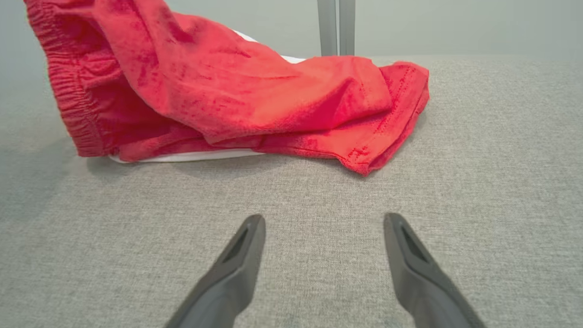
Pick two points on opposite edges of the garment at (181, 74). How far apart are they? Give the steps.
Physical size ≈ 26.3 cm
Edges: (47, 68), (428, 87)
Size in the image = sqrt((428 - 47)^2 + (87 - 68)^2) = 381 px
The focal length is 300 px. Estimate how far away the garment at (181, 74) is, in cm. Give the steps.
Distance = focal length * physical size / size in the image = 300 * 26.3 / 381 = 20.7 cm
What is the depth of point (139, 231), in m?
0.188
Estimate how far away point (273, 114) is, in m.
0.200
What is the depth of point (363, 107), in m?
0.214
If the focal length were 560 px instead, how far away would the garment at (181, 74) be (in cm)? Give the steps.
Distance = focal length * physical size / size in the image = 560 * 26.3 / 381 = 38.7 cm
